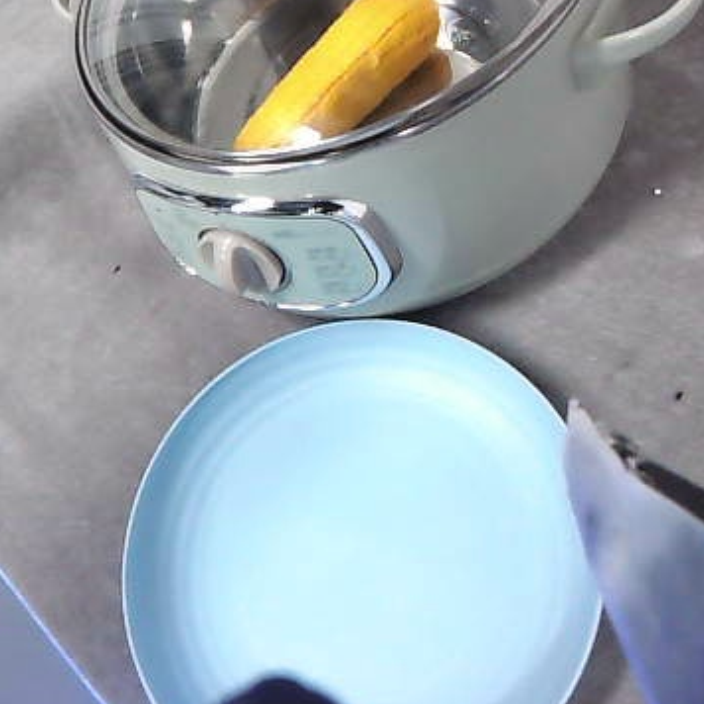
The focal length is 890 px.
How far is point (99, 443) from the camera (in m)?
0.459
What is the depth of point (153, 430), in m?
0.452
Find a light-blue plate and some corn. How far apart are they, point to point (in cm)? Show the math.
Light-blue plate: at (352, 525), depth: about 38.6 cm
Corn: at (374, 46), depth: about 42.1 cm
Difference across the image: about 21.7 cm
Depth difference = 42.1 - 38.6 = 3.5 cm
Straight-line distance = sqrt(difference across the image^2 + depth difference^2) = sqrt(21.7^2 + 3.5^2) = 22.0 cm
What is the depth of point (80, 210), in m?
0.553
